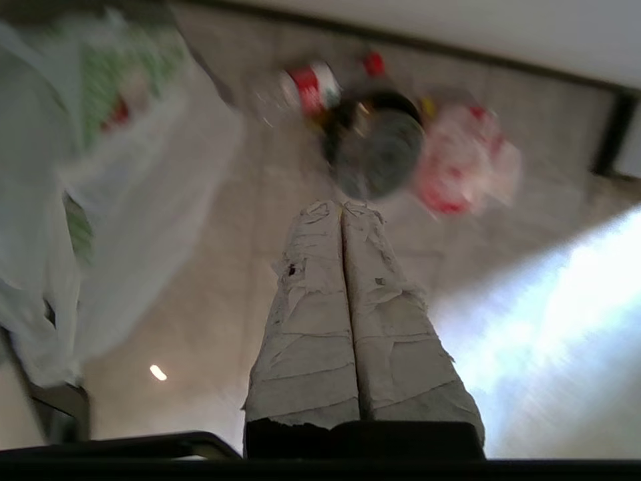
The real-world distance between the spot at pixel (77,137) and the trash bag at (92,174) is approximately 2.0 in.
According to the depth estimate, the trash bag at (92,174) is 22.6 in from the camera.
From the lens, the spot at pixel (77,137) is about 21.8 in away.
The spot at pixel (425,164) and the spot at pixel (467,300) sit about 13.1 in from each other.
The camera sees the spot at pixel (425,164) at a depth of 29.9 in.
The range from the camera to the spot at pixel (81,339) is 25.1 in.
